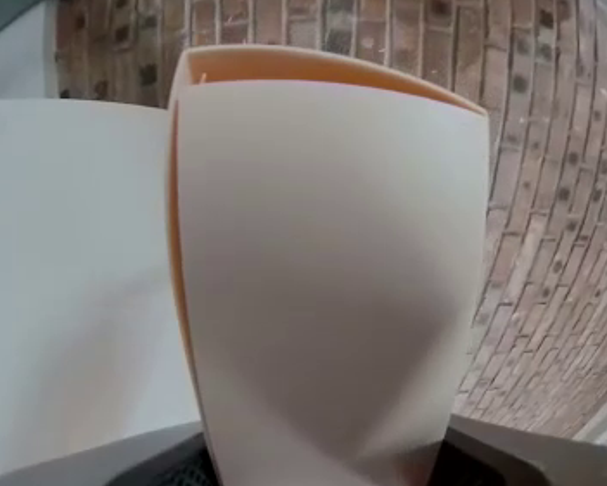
Question: The spot at (x=474, y=400) or the point at (x=319, y=301), which one's closer?
Answer: In this photo, of the point at (x=319, y=301) and the spot at (x=474, y=400), the one closer to the camera is the point at (x=319, y=301).

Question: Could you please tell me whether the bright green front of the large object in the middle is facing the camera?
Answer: Its front is off-white, not green.

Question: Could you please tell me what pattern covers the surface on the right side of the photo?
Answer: It has a brick pattern, with rows of reddish-brown and tan bricks.

Question: Find the distance between the spot at (x=509, y=166) and the camera.
Answer: The spot at (x=509, y=166) is at a depth of 45.4 cm.

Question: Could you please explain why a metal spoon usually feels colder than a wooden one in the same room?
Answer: Metal conducts heat away from your hand faster than wood does.

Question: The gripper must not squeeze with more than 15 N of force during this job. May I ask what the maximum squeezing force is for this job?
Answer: The maximum squeezing force is 15 N.

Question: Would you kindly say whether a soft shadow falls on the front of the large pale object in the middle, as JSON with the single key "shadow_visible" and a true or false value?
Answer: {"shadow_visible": true}

